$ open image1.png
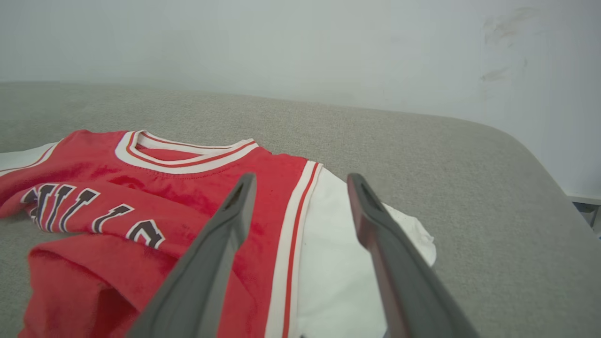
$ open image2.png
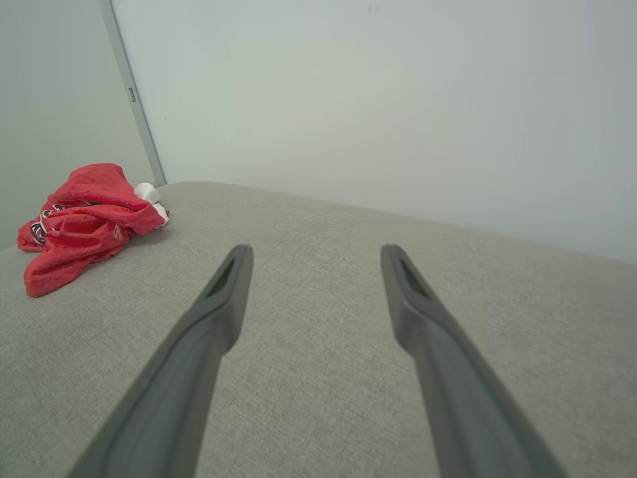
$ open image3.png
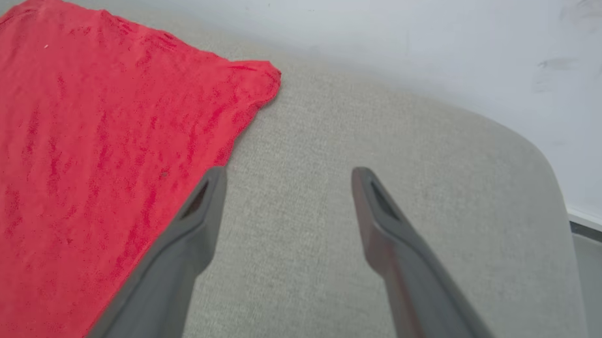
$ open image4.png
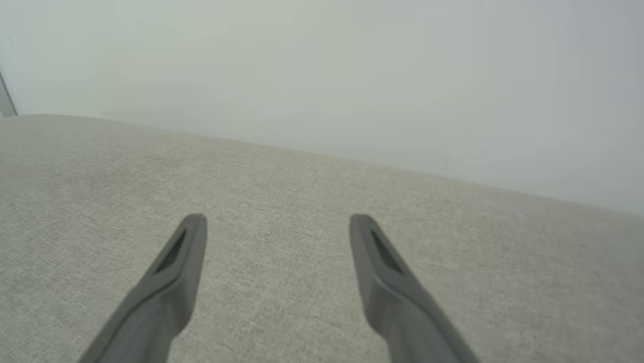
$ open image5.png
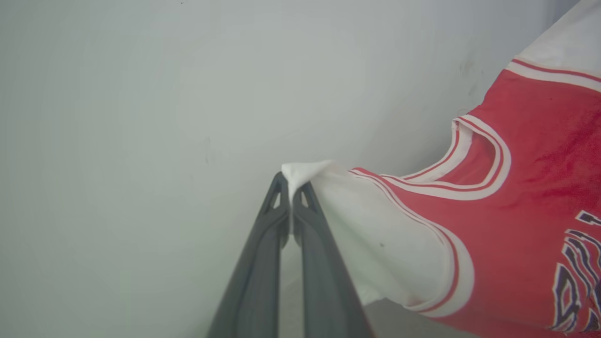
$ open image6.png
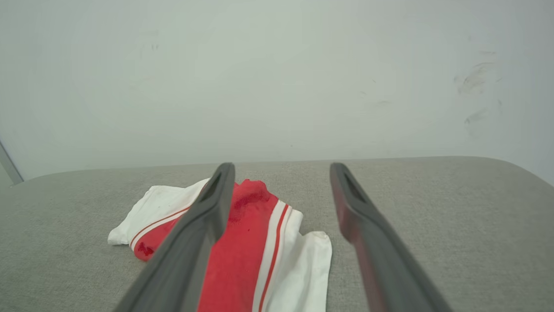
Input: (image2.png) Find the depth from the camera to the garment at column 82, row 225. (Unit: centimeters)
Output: 34.3 cm
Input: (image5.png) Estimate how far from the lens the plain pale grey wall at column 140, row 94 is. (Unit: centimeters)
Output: 33.8 cm
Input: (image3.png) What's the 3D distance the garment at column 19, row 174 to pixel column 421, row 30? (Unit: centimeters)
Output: 51.0 cm
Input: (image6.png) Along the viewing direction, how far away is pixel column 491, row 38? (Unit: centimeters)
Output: 46.5 cm
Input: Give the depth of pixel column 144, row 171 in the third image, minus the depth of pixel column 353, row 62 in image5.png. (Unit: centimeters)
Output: -17.4 cm
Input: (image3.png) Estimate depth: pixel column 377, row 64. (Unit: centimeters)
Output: 53.0 cm
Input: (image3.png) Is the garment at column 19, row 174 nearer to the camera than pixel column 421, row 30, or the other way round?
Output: the garment at column 19, row 174
